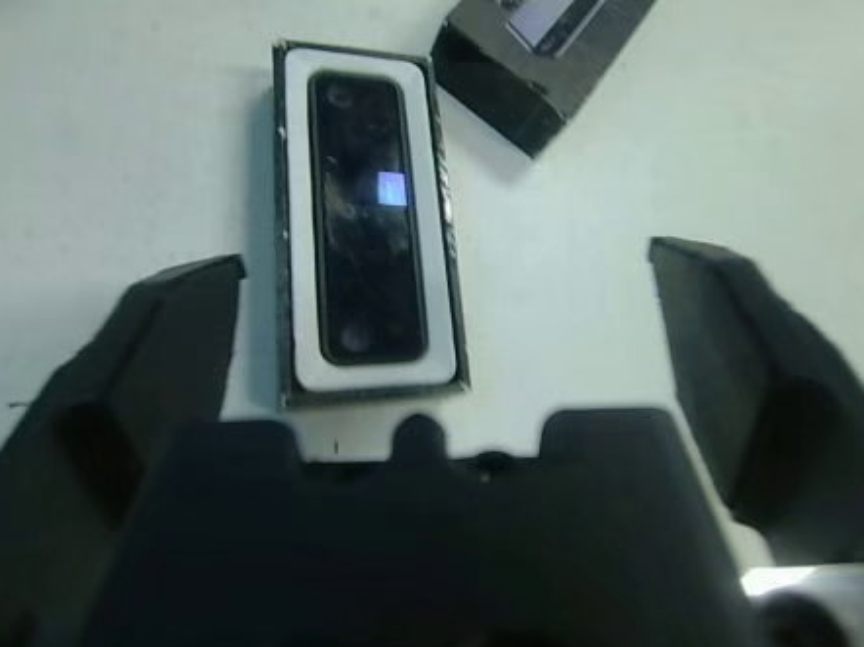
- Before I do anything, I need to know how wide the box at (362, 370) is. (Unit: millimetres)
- About 45 mm across.
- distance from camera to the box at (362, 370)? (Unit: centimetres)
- It's roughly 14.4 cm from the lens.
